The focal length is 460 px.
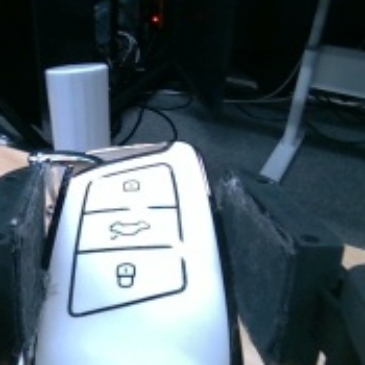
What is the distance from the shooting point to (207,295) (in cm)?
8.9

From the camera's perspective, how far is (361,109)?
6.542 feet

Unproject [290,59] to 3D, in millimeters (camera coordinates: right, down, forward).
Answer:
(431, -505, 1980)

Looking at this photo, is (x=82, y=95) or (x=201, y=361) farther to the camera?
(x=82, y=95)

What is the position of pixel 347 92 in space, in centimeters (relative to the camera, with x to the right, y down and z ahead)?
(52.2, -29.1, 160.0)

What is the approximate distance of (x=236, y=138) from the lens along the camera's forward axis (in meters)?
1.831

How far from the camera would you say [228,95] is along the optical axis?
2109 mm

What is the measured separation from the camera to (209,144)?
5.868 feet

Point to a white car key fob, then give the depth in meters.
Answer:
(132,282), 0.090 meters

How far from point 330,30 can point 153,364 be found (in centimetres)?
165.3

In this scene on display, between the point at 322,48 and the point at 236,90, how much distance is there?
62.0 centimetres

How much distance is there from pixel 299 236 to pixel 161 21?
198.4cm

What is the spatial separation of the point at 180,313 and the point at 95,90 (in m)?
0.083

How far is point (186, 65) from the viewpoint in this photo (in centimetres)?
190.8

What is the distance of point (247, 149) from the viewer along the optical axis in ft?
5.846

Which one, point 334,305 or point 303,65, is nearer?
point 334,305

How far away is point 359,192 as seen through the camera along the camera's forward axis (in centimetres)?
160.7

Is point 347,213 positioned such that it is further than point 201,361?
Yes
